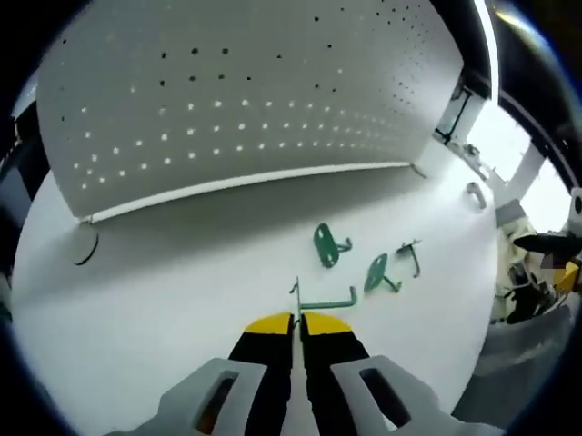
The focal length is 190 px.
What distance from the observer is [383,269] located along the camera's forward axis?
0.168 meters

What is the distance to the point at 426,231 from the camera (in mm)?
262

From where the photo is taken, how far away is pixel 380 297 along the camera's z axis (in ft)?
0.550

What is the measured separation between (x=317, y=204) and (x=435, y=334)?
215 mm

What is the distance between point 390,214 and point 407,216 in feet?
0.135

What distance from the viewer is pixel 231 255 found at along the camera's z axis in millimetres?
164

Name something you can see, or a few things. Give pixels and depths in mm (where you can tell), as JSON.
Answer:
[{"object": "pegboard", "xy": [237, 92], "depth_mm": 142}, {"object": "green hook", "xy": [327, 305]}, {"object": "table", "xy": [164, 299], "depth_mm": 120}]

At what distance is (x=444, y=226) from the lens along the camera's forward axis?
292mm

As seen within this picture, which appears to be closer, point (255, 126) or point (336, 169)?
point (255, 126)

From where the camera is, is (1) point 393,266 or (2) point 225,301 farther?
(1) point 393,266

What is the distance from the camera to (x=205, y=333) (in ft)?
0.374

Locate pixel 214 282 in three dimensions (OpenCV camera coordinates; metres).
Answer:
(-0.065, 0.049, 0.143)

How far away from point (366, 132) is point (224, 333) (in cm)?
31.8

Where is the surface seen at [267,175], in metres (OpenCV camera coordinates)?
(-0.033, -0.060, 0.243)

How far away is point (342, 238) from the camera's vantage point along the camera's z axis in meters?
0.208

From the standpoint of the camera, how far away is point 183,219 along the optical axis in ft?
0.572

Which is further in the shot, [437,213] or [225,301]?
[437,213]

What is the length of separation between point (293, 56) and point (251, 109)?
0.227 ft
